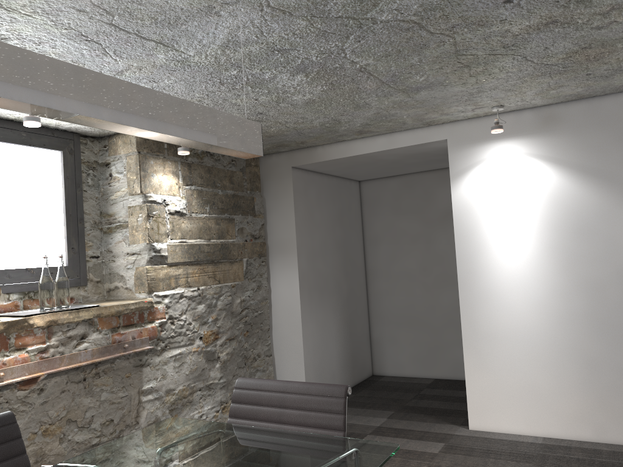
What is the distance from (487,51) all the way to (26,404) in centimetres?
274

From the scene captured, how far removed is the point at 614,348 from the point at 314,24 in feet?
8.84

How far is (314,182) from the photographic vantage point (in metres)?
4.78

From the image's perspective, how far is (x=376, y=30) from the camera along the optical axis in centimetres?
213

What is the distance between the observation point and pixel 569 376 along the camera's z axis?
3.43 metres

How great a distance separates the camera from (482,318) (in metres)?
3.69

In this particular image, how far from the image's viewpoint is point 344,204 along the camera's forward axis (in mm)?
5268

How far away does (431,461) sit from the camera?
3232 millimetres

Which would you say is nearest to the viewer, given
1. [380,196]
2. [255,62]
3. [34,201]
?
[255,62]

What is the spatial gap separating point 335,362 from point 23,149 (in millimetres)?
3046

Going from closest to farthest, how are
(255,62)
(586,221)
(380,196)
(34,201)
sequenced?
(255,62) < (34,201) < (586,221) < (380,196)

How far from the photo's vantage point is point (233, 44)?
2.18m

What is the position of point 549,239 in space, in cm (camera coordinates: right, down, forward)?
(154, 4, 349)

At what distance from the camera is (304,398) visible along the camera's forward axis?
6.10 feet

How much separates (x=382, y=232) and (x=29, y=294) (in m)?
3.39

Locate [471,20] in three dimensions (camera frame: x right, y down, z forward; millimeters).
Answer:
(619, -827, 2093)

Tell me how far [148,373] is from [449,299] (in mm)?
2991

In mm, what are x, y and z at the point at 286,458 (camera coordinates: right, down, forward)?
(-70, 641, 1534)

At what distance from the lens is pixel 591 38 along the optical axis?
93.1 inches

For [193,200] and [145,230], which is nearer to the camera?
[145,230]

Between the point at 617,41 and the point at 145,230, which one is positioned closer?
the point at 617,41

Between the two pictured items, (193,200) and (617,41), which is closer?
(617,41)

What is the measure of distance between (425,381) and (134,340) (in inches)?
118
